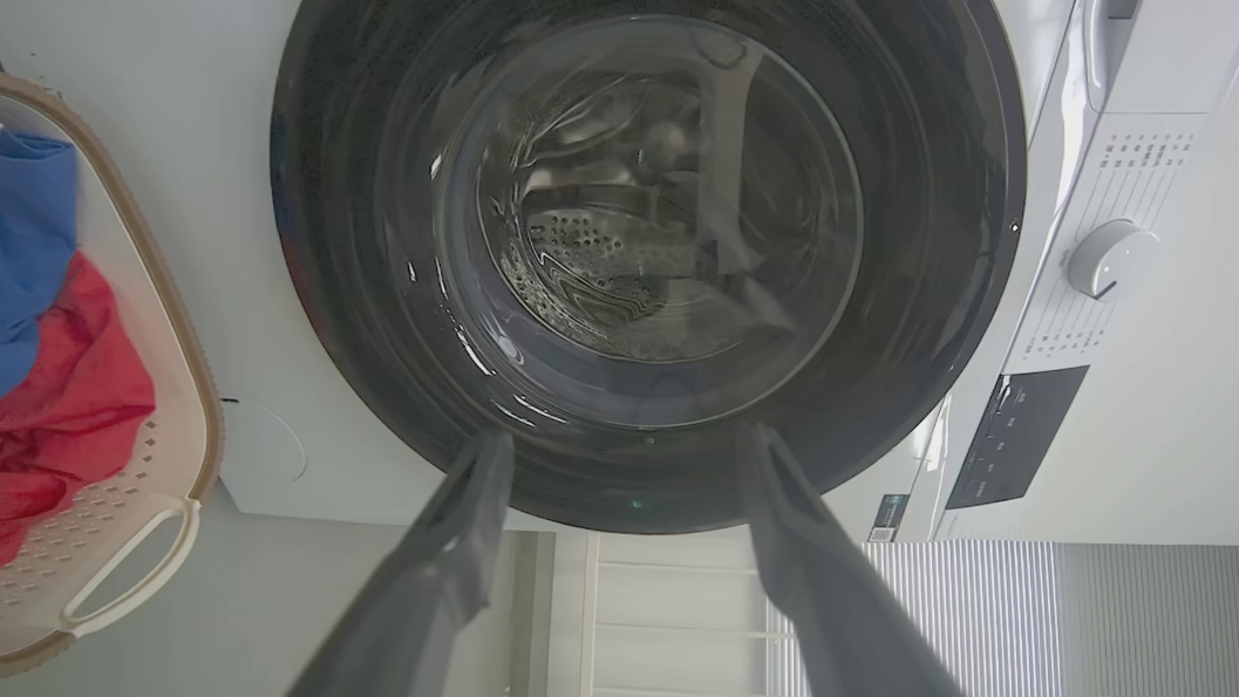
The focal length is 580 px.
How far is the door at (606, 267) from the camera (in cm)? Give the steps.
True span ≈ 49.7 cm
Opposite edges: (288, 267), (1012, 267)
Apparent span = 1012 - 288 = 724 px
Distance from the camera = focal length * true span / apparent span = 580 * 49.7 / 724 = 39.8 cm
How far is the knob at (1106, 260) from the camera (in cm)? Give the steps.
True span ≈ 5.6 cm
Opposite edges: (1084, 293), (1133, 223)
Apparent span = sqrt((1133 - 1084)^2 + (293 - 223)^2) = 85 px
Distance from the camera = focal length * true span / apparent span = 580 * 5.6 / 85 = 38.2 cm
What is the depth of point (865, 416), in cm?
44.6
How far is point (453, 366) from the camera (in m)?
0.46
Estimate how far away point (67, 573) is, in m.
0.36
